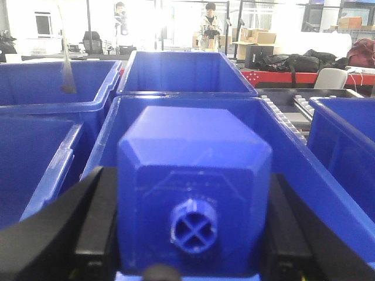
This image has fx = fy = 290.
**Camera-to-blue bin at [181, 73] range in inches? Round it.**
Estimated at 43 inches.

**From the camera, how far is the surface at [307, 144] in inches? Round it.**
It's about 27 inches away.

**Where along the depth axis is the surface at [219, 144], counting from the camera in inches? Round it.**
That's 3 inches.

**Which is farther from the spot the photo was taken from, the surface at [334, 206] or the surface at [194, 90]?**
That's the surface at [194, 90].

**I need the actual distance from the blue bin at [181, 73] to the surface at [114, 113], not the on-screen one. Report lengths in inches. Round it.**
Close to 22 inches.

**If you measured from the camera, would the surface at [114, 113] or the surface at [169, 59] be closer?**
The surface at [114, 113] is nearer the lens.

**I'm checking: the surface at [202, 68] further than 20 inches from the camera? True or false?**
true

